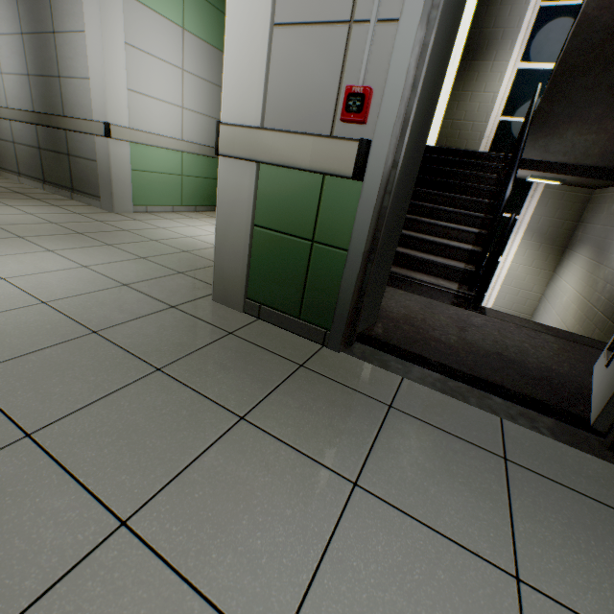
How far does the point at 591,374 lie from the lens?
2.18 meters

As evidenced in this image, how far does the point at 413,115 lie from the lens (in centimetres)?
163

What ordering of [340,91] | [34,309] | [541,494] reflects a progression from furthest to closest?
[34,309] > [340,91] > [541,494]

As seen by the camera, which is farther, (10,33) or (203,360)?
(10,33)

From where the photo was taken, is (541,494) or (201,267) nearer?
(541,494)

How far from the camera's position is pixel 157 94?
4461 mm

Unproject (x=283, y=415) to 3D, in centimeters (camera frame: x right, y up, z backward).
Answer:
(-10, -46, -131)

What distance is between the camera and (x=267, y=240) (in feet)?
6.31

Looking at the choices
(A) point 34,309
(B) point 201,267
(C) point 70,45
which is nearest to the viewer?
(A) point 34,309

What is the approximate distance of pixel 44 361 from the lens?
4.50 feet

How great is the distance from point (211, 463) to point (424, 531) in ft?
2.35

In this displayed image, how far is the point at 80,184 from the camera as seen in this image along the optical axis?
4668mm

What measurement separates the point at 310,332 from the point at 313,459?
895 mm

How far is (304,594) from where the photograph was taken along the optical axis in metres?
0.76

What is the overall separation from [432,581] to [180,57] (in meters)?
6.24

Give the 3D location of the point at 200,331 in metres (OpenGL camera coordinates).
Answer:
(-0.63, -0.15, -1.83)

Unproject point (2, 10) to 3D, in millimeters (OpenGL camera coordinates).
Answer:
(-4376, 4265, -4410)

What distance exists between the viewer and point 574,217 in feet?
19.3

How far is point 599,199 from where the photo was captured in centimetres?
526

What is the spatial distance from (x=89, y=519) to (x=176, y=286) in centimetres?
177

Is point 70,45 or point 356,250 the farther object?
point 70,45

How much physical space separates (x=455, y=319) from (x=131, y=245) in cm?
325

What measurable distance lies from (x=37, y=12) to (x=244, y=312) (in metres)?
5.39
